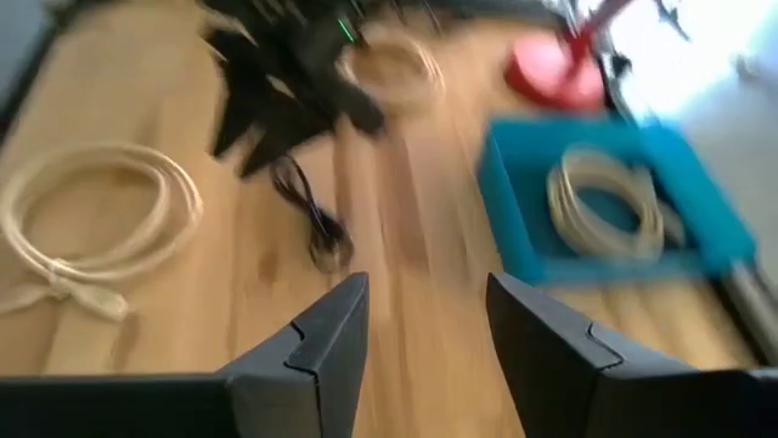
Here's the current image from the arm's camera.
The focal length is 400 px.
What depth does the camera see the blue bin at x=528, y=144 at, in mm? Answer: approx. 475mm
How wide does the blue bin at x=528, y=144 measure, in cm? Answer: approx. 26.0cm
